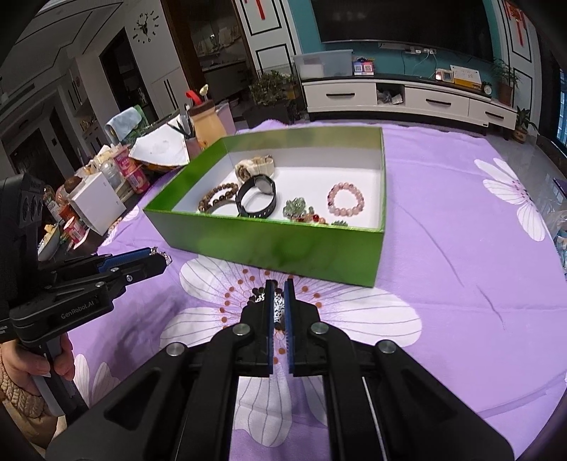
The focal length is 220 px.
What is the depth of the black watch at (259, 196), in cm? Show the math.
True span: about 6.0 cm
Opposite edges: (235, 196), (276, 196)
Span in pixels = 276 - 235 = 41 px
Distance from the camera = focal length * true span / span in pixels = 220 * 6.0 / 41 = 32.2 cm
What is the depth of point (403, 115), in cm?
141.4
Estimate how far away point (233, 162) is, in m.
0.400
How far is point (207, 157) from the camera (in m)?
0.342
